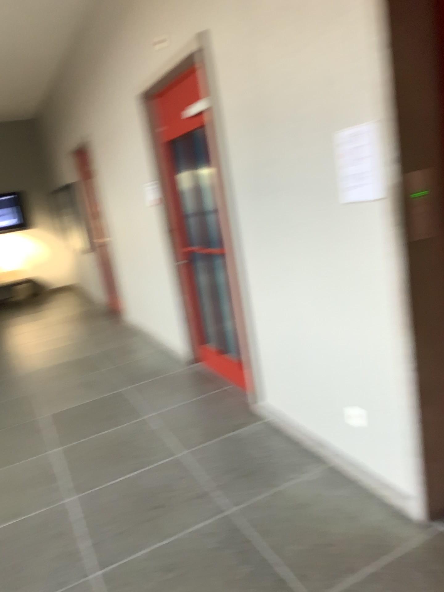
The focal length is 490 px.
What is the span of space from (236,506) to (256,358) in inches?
42.9

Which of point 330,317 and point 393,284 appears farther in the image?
point 330,317

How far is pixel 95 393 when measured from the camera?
4227mm

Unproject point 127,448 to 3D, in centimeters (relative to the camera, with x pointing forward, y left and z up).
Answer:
(318, 62, -100)

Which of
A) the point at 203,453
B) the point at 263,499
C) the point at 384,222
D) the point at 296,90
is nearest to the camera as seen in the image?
the point at 384,222

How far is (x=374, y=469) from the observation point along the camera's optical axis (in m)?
2.42

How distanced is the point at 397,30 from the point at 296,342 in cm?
166

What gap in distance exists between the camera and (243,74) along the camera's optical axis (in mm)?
2691

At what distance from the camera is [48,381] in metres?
4.73

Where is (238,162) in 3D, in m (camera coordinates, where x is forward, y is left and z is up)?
(2.94, -0.09, 0.80)

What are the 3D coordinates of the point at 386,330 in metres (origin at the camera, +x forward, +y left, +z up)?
(2.13, -0.71, -0.16)

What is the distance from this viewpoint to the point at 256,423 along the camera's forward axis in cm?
327

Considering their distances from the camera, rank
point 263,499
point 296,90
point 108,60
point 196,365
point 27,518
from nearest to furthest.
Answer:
point 296,90
point 263,499
point 27,518
point 196,365
point 108,60

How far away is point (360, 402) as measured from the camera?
7.95 feet

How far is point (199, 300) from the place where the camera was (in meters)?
4.36

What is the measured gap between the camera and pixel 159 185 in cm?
438

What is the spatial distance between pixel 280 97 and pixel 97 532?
2341 mm

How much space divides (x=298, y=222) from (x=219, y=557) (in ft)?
5.33

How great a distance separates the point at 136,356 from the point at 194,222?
1.62 metres

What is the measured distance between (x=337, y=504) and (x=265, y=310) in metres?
1.20

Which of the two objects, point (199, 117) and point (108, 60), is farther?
point (108, 60)

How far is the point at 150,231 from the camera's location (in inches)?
195
